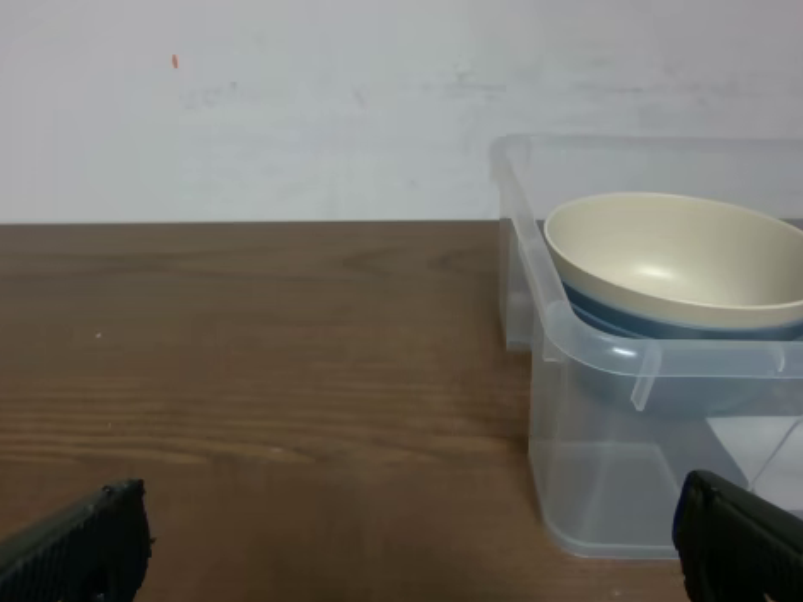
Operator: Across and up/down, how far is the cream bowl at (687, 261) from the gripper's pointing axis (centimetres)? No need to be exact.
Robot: Right: 21 cm, then down: 7 cm
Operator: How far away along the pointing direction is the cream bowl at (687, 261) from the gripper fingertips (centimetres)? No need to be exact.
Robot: 30 cm
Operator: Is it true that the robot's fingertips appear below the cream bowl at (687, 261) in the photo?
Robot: Yes
